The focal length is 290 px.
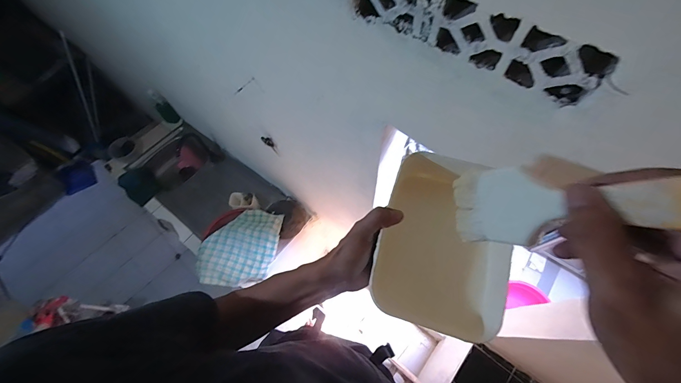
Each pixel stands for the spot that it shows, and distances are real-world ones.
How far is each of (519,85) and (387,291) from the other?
0.329 meters

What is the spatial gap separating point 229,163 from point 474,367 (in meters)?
1.603

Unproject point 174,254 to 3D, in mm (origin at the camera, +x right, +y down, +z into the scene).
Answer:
(-1307, 492, 2303)

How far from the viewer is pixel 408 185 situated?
41.0cm

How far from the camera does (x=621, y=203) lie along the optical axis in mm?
157

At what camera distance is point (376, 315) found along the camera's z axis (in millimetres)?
1948

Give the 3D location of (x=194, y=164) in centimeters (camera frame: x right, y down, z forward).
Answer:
(-91.7, -16.8, 183.6)

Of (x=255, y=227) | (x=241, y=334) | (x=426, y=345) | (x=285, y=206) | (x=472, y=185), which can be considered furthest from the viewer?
(x=426, y=345)

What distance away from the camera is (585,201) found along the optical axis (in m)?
0.166

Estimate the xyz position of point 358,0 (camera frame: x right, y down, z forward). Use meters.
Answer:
(0.028, -0.294, 0.452)

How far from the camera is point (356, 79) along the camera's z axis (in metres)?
1.523

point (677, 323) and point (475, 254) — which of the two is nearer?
point (677, 323)

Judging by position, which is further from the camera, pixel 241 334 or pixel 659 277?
pixel 241 334

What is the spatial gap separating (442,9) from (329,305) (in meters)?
1.601

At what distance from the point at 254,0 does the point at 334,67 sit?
0.512 meters

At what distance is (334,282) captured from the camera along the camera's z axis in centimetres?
36.2

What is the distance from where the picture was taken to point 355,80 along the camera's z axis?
152.8 centimetres

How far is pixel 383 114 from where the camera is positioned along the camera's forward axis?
158.9 cm

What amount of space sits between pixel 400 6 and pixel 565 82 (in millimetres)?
239

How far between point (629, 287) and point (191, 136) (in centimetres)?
179.7

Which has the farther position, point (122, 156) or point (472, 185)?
point (122, 156)

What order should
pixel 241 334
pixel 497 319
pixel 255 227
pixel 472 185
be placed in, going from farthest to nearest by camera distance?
pixel 255 227
pixel 241 334
pixel 497 319
pixel 472 185

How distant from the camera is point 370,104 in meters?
1.554
